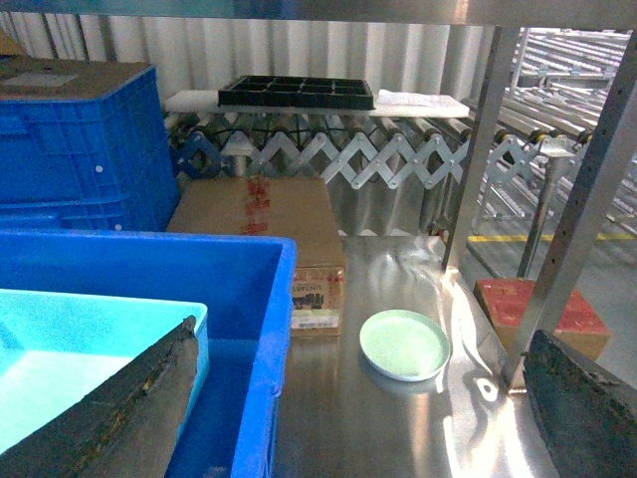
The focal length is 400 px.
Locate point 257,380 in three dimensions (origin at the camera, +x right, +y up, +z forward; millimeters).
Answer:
(-54, -108, 322)

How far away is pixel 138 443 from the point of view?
0.245 ft

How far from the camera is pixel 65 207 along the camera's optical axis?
0.65 metres

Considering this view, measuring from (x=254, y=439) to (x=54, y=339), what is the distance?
0.40 metres

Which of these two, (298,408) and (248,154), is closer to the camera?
(298,408)

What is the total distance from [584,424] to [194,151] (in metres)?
1.17

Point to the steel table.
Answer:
[398,418]

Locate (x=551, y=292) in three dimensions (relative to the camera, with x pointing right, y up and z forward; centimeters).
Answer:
(35.7, -7.1, 62.3)

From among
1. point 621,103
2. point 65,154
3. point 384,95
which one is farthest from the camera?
point 384,95

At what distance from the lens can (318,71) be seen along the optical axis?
1.63 meters

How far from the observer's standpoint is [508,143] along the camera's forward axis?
1.18m

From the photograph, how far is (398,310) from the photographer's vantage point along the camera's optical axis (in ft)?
2.95

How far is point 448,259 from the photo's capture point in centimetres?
105.1

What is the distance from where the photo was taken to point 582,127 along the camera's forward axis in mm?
1268

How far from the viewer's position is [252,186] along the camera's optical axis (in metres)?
1.07

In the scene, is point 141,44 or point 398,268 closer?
point 398,268

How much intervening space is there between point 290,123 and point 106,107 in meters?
0.62

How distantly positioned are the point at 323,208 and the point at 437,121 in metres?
0.56
